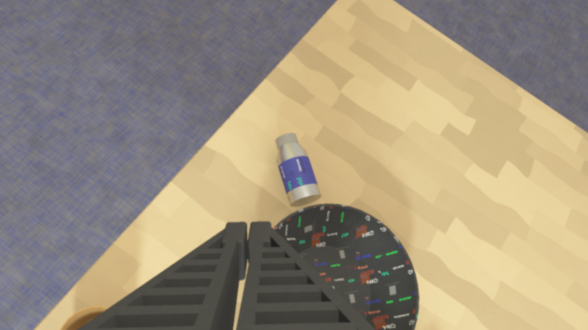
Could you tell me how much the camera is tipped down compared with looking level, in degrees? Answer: 65
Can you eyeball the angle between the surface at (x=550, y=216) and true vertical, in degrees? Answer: 90
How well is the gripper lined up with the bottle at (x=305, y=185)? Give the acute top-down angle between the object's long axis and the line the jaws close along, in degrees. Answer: 74
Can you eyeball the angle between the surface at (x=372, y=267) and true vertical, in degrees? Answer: 46
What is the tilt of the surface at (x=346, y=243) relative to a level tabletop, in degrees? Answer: 43
